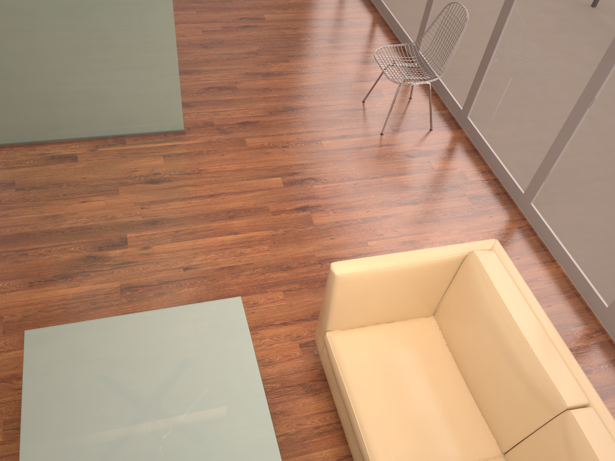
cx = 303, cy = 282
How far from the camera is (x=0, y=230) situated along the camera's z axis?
3.29 meters

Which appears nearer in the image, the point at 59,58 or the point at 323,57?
the point at 59,58

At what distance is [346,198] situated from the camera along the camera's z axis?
3.79 m

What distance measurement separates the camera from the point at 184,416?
2095 millimetres

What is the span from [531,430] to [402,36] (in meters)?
4.28

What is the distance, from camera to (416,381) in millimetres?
2458

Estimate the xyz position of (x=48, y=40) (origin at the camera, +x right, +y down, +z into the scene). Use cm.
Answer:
(-157, -149, 327)

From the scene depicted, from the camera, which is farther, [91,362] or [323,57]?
[323,57]

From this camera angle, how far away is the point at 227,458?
79.3 inches

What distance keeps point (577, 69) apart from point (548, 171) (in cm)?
65

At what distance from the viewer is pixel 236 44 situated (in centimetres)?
491

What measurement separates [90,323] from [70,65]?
2020 mm

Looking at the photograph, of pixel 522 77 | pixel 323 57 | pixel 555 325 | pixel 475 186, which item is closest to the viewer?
pixel 555 325

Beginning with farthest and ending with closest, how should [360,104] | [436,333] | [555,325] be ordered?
[360,104], [555,325], [436,333]

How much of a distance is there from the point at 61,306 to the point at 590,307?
3.23m

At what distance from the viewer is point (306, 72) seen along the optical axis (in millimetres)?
4744

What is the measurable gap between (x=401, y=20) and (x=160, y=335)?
4293mm

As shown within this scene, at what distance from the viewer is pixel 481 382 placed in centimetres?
237

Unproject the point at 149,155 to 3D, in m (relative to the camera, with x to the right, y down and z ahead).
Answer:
(-1.12, -0.92, 3.85)

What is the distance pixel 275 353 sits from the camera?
2955 millimetres

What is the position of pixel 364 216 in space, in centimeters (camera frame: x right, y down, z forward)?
(43, -45, 369)

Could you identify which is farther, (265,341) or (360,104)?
(360,104)

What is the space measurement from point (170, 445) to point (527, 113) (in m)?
3.19
